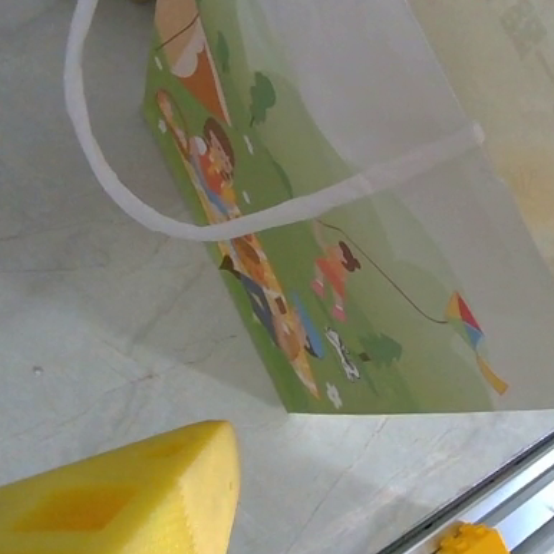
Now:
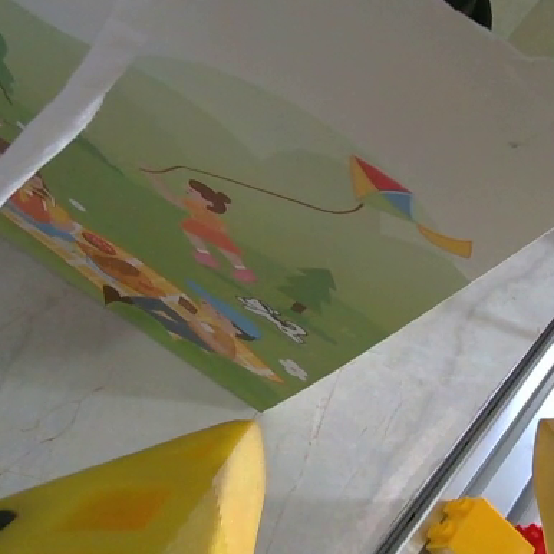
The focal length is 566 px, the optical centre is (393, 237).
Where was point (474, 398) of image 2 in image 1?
[511, 445]
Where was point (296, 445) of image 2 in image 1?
[362, 433]
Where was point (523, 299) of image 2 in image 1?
out of view
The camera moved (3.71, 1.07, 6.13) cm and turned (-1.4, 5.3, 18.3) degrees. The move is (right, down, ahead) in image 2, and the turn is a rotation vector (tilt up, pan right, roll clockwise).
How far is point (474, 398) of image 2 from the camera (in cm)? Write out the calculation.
Same point in image 1: (511, 445)
Lens distortion: small
Corrected for the turn = (511, 445) rotated by (1.4, -5.3, -18.3) degrees = (513, 388)
Disparity in x = 513 - 474 = 39 px
Pixels from centre = 513 - 393 = 120 px
Depth = (focal length * move right - pixels from centre * move ahead) / disparity = (566 * 3.71 - 120 * 6.13) / 39 = (2099.86 - 735.6) / 39 = 1364.26 / 39 = 35.0 cm
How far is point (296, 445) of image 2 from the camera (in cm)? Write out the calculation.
Same point in image 1: (362, 433)
Lens distortion: small
Corrected for the turn = (362, 433) rotated by (1.4, -5.3, -18.3) degrees = (371, 427)
Disparity in x = 371 - 296 = 75 px
Pixels from centre = 371 - 393 = -22 px
Depth = (focal length * move right - pixels from centre * move ahead) / disparity = (566 * 3.71 - (-22) * 6.13) / 75 = (2099.86 - (-134.86)) / 75 = 2234.72 / 75 = 29.8 cm
